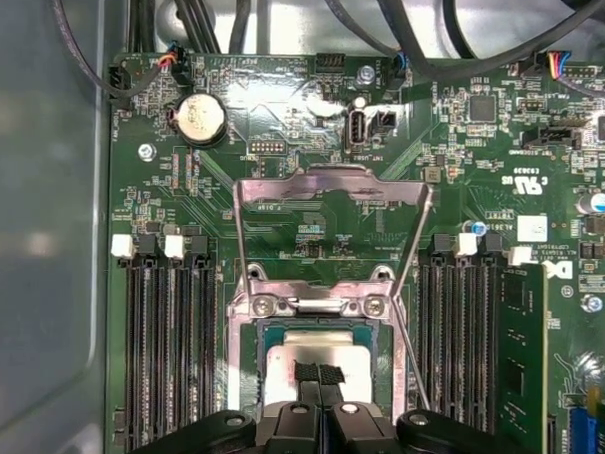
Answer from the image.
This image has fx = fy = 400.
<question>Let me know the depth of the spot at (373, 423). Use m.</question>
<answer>Roughly 0.10 m from the viewpoint.</answer>
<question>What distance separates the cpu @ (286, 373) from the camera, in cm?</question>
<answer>About 16 cm from the camera.</answer>
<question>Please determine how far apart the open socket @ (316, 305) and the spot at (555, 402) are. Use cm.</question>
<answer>It comes to 12 cm.</answer>
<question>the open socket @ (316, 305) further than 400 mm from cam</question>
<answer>No</answer>
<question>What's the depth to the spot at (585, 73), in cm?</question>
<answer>Around 18 cm.</answer>
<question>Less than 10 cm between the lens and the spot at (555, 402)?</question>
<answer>No</answer>
